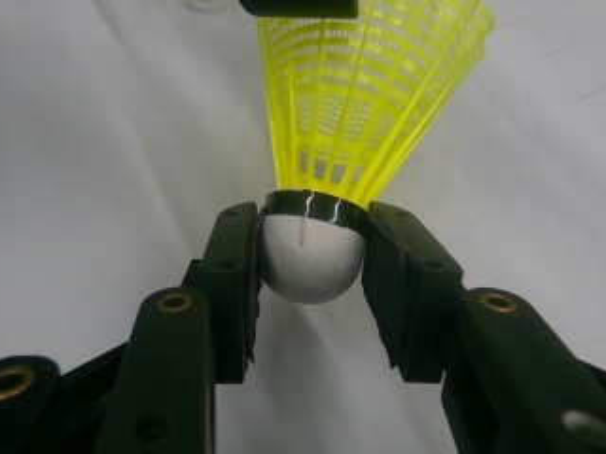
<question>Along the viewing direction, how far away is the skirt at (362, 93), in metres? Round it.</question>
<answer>around 0.09 m</answer>
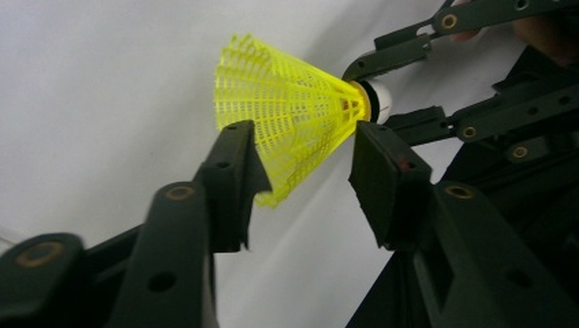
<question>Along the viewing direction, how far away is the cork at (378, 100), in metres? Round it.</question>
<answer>around 0.13 m</answer>
